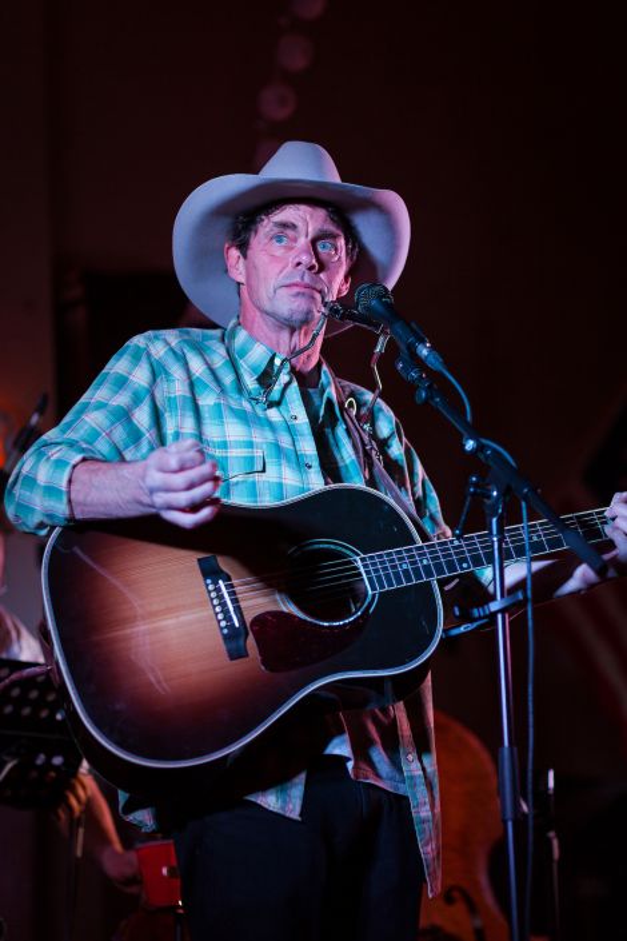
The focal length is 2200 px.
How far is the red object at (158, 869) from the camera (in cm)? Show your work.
Endpoints: (154, 840), (165, 908)
True size: about 11.0 cm
Size in pixels = sqrt((165 - 154)^2 + (908 - 840)^2) = 69 px
Depth = focal length * true size / size in pixels = 2200 * 11.0 / 69 = 350.7 cm
